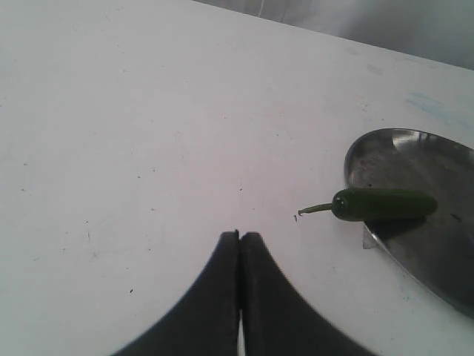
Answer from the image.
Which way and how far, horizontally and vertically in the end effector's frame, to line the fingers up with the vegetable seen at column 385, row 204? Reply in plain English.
The gripper should go 132 mm to the right and 79 mm down.
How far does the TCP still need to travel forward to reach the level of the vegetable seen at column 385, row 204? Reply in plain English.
Roughly 192 mm.
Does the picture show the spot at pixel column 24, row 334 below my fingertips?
Yes.
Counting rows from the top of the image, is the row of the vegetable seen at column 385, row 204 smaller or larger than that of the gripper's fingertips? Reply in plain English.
The row number is smaller for the vegetable seen at column 385, row 204.
